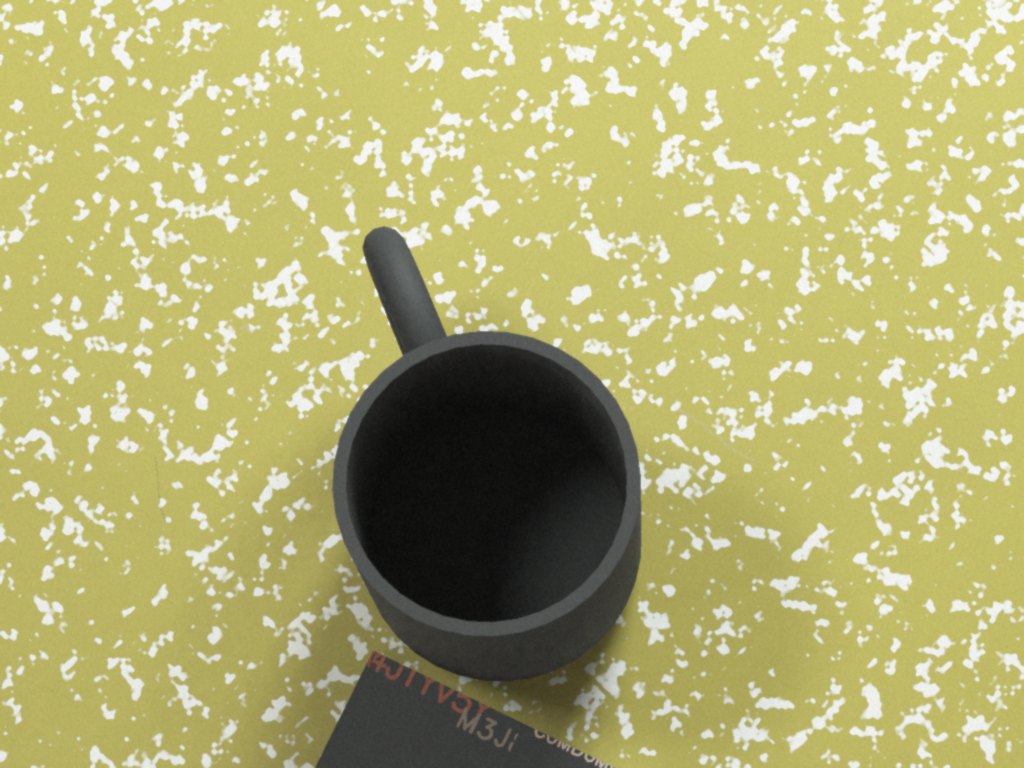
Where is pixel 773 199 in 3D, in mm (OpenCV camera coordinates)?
(63, -45, 1047)

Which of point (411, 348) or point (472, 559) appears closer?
point (411, 348)

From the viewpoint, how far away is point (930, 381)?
103.8cm

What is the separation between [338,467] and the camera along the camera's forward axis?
945 millimetres

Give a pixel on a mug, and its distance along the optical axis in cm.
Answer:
(486, 490), 103.3 cm

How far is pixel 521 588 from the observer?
102.9 cm

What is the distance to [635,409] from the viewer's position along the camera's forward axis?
3.410 feet

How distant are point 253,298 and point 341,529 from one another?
12.0cm

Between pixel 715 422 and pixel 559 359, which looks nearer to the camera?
pixel 559 359

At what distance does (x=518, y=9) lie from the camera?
3.470 ft

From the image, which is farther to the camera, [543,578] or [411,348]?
[543,578]

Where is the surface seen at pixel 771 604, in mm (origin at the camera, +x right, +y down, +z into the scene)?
(62, 53, 1030)

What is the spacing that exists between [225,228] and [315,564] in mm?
85

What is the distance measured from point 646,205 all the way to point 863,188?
0.053 m

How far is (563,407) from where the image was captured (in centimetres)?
100.4

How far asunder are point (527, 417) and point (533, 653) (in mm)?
76

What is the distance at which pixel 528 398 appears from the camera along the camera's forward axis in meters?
1.012

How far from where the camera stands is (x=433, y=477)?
103.4 centimetres
